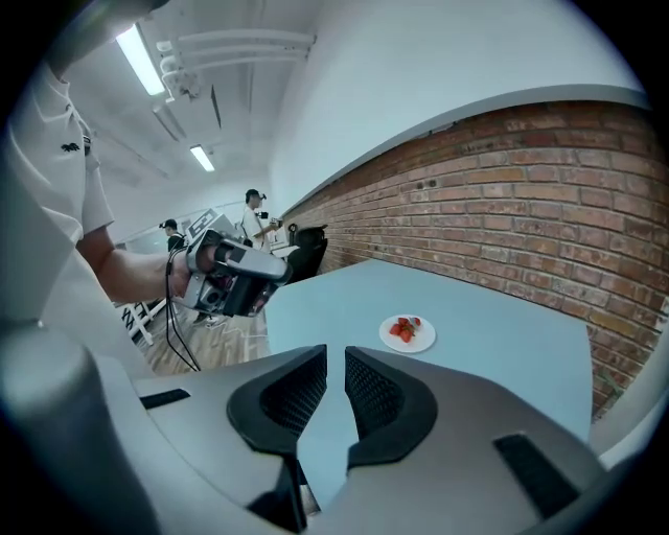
Question: how far between the plate at (409, 332) and the surface at (321, 193)
Answer: Best guess: 1.669 meters.

Question: distance from camera to the plate at (409, 332)?
Answer: Maybe 0.372 meters.

Question: Checking: how far is the surface at (369, 390) from my camera right now?
Answer: The depth is 0.077 meters.

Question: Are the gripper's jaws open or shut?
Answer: slightly open

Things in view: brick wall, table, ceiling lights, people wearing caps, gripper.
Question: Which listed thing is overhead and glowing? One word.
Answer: lights

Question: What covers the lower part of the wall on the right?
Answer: red bricks

Question: Going by depth from the camera, is the surface at (384, 216) the nearer one relative to the surface at (321, 193)? (Y/N)
Answer: Y

